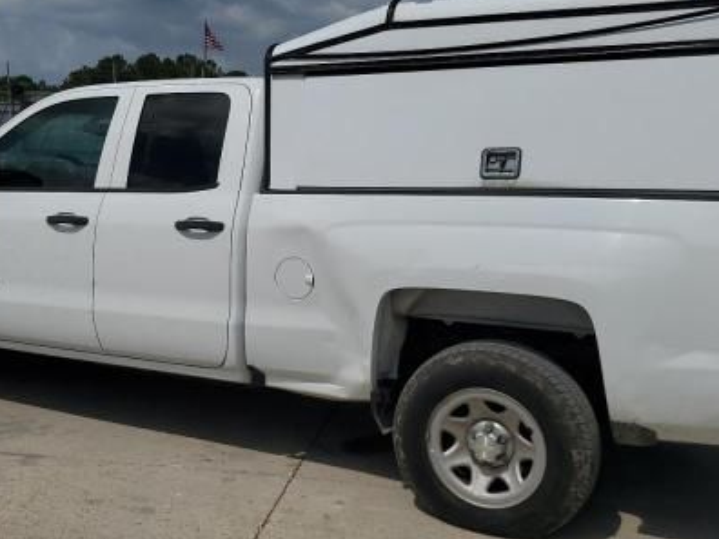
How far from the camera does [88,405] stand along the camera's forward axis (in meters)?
5.75

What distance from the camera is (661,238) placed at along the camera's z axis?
3.55 metres

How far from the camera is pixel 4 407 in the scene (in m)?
5.64

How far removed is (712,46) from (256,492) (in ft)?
9.05

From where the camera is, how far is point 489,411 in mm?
3992

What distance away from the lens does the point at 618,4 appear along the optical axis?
12.2 ft

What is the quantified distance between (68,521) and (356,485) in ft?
4.52

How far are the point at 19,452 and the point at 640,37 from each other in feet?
11.9

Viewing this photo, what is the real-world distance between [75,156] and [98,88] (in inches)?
16.3

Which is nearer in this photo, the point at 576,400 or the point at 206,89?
the point at 576,400

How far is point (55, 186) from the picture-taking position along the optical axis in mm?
5074

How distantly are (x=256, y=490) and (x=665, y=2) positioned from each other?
9.14ft

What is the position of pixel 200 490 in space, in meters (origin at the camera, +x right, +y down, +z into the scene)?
(-0.76, 1.05, 4.41)

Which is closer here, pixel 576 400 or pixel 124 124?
pixel 576 400

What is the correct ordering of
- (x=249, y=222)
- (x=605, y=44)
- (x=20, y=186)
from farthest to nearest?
(x=20, y=186)
(x=249, y=222)
(x=605, y=44)

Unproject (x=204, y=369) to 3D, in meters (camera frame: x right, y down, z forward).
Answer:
(-0.78, 0.50, 4.67)

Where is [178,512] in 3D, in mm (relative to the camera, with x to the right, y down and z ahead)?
(-808, 1085, 4139)

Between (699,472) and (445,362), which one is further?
(699,472)

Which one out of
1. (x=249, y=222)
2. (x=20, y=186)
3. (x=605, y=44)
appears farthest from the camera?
(x=20, y=186)

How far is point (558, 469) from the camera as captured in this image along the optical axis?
3805 millimetres

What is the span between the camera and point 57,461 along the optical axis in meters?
4.72

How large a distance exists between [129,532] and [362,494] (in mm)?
1124

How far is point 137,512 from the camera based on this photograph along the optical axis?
13.5ft
